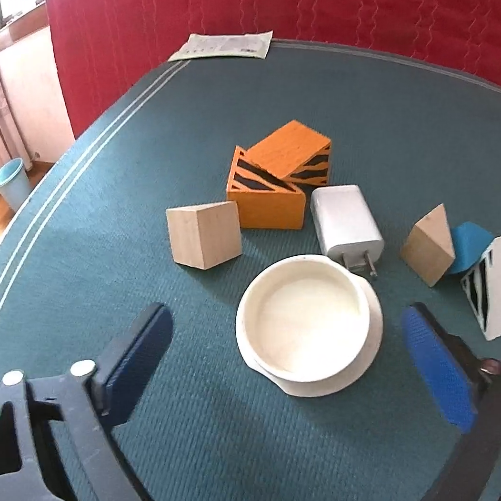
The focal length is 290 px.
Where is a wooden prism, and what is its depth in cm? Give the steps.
Pixel: (267, 201)
Edges: (226, 186), (301, 190)
Apparent size = √((301 − 226)² + (190 − 186)²) = 75 px
Real size ≈ 3.9 cm
Depth = focal length × real size / apparent size = 290 × 3.9 / 75 = 15.1 cm
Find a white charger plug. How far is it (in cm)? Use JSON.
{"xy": [349, 238], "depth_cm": 14.1}
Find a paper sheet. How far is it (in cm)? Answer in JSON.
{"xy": [254, 46], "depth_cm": 37.8}
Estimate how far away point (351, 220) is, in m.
0.150
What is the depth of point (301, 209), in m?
0.158
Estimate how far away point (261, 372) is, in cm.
11.8
